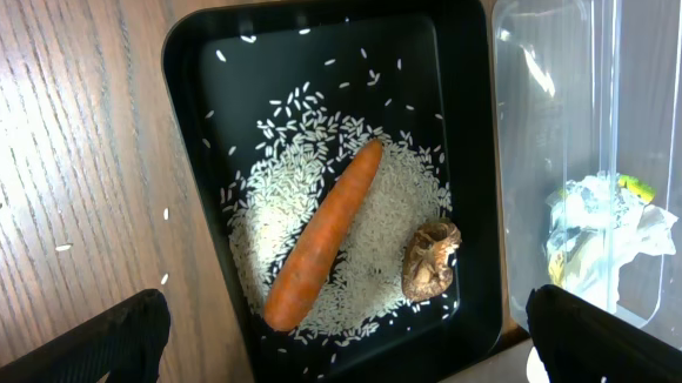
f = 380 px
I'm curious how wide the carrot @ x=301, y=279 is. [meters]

0.023 m

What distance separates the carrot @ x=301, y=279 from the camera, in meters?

0.234 m

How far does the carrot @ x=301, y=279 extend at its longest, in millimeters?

132 mm

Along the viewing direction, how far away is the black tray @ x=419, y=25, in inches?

10.1 in

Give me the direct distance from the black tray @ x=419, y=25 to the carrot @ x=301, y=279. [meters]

0.183 m

